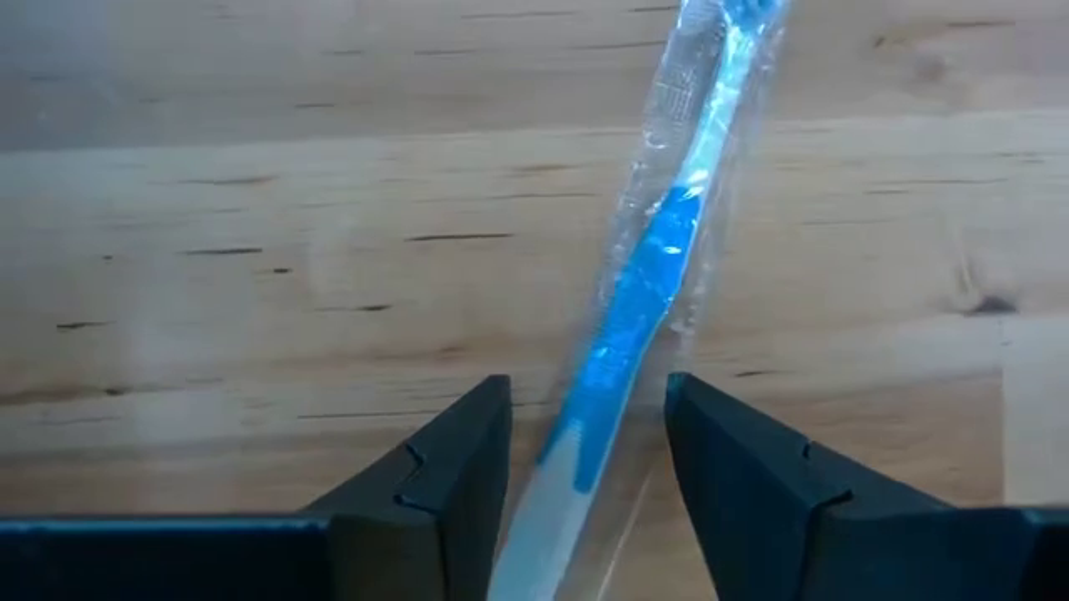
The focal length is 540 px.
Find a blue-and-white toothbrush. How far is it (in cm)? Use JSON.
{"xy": [558, 494], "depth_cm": 11.1}
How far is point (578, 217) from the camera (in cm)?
11.0
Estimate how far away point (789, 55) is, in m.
0.113
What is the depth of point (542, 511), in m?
0.111
